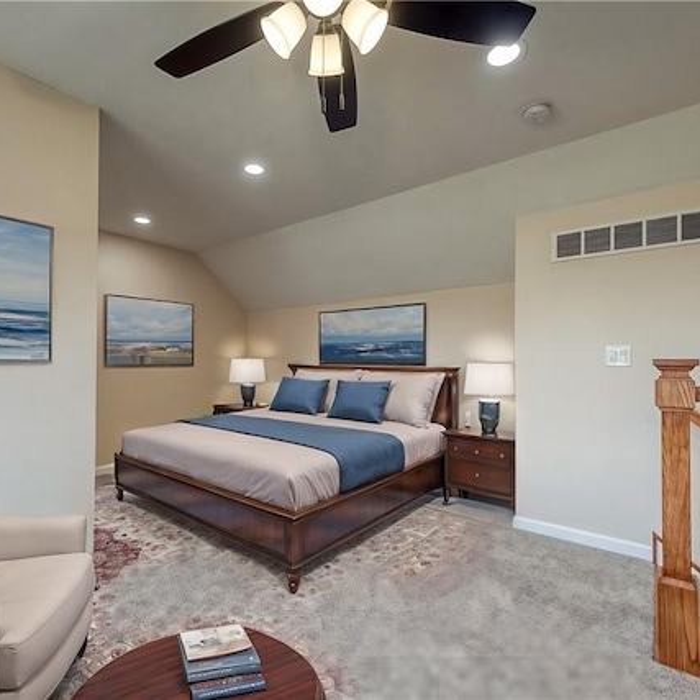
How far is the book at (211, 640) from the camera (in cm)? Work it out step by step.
Edges: (181, 647), (248, 636)
Real size ≈ 20.3 cm
Apparent size = √((248 - 181)² + (647 - 636)²) = 68 px
Focal length ≈ 440 px
Depth = focal length · real size / apparent size = 440 · 20.3 / 68 = 131.4 cm
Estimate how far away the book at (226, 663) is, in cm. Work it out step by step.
Edges: (182, 669), (260, 661)
Real size ≈ 21.7 cm
Apparent size = √((260 - 182)² + (669 - 661)²) = 78 px
Depth = focal length · real size / apparent size = 440 · 21.7 / 78 = 122.4 cm
